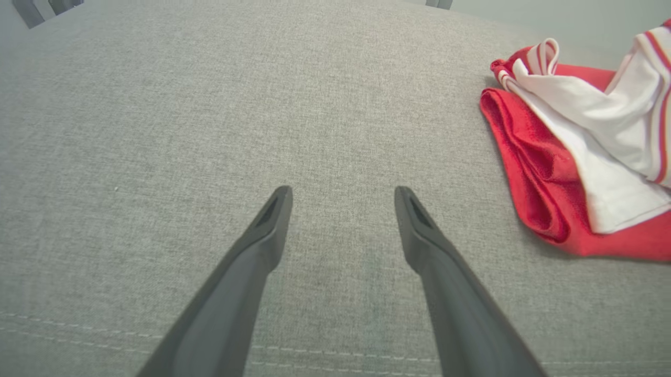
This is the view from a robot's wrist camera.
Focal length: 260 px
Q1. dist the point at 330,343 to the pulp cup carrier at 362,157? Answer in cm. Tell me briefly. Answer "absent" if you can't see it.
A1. absent

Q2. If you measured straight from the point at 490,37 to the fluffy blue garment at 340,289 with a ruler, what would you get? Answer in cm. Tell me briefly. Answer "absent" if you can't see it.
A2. absent

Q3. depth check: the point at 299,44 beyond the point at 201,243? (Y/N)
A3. Y

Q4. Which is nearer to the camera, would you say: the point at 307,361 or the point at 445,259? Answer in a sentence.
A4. From the camera's viewpoint, the closer of the point at 307,361 and the point at 445,259 is the point at 445,259.

